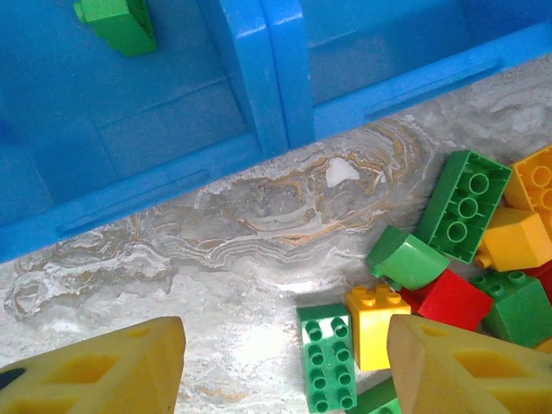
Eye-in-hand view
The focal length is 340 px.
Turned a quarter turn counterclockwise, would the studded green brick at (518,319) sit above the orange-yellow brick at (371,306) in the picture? Yes.
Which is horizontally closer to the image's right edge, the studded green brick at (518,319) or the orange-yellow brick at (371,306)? The studded green brick.
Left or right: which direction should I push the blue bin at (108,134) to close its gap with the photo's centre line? Right.
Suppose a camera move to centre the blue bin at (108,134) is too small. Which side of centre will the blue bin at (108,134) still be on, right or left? Left.
